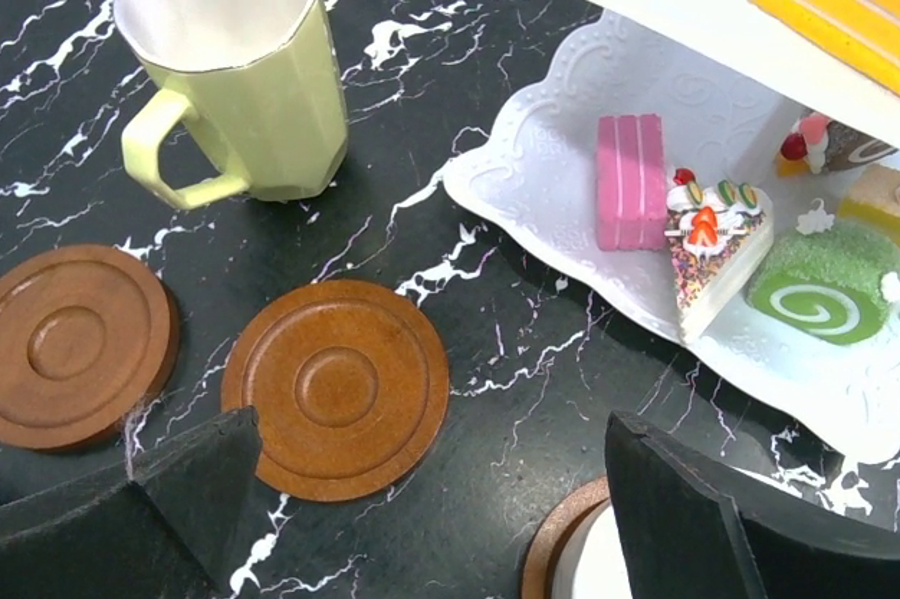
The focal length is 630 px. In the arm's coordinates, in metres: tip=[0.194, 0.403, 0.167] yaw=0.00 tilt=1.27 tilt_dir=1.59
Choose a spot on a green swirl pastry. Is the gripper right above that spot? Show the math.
Green swirl pastry: pixel (815, 288)
Spot straight below the gripper: (462, 513)
Offset right in the picture ~ 0.163 m
Offset up in the picture ~ 0.090 m
Picture right, in the arm's axes = (cos(yaw), sin(yaw)) = (cos(0.00), sin(0.00)) = (1.000, 0.000)
Picture up, in the arm's axes = (-sin(yaw), cos(yaw)) = (0.000, 1.000)
Move = offset right * picture right + offset up * picture up = 0.163 * (1.000, 0.000) + 0.090 * (0.000, 1.000) = (0.163, 0.090) m
Target = tip + move = (0.194, 0.403) + (0.163, 0.090) = (0.357, 0.493) m
Distance to move = sqrt(0.163**2 + 0.090**2) = 0.186 m
Lined up (within 0.02 m)? 0.186 >= 0.02, so no
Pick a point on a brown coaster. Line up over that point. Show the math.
Brown coaster: pixel (338, 369)
Spot straight below the gripper: (462, 513)
Offset right in the picture ~ -0.058 m
Offset up in the picture ~ 0.068 m
Picture right, in the arm's axes = (cos(yaw), sin(yaw)) = (cos(0.00), sin(0.00)) = (1.000, 0.000)
Picture up, in the arm's axes = (-sin(yaw), cos(yaw)) = (0.000, 1.000)
Move = offset right * picture right + offset up * picture up = -0.058 * (1.000, 0.000) + 0.068 * (0.000, 1.000) = (-0.058, 0.068) m
Target = tip + move = (0.194, 0.403) + (-0.058, 0.068) = (0.136, 0.471) m
Distance to move = sqrt((-0.058)**2 + 0.068**2) = 0.089 m
Already lined up (within 0.02 m)? 0.089 >= 0.02, so no
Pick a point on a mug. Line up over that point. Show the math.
Mug: pixel (286, 144)
Spot straight below the gripper: (462, 513)
Offset right in the picture ~ -0.075 m
Offset up in the picture ~ 0.159 m
Picture right, in the arm's axes = (cos(yaw), sin(yaw)) = (cos(0.00), sin(0.00)) = (1.000, 0.000)
Picture up, in the arm's axes = (-sin(yaw), cos(yaw)) = (0.000, 1.000)
Move = offset right * picture right + offset up * picture up = -0.075 * (1.000, 0.000) + 0.159 * (0.000, 1.000) = (-0.075, 0.159) m
Target = tip + move = (0.194, 0.403) + (-0.075, 0.159) = (0.119, 0.562) m
Distance to move = sqrt((-0.075)**2 + 0.159**2) = 0.176 m
Already lined up (within 0.02 m)? 0.176 >= 0.02, so no
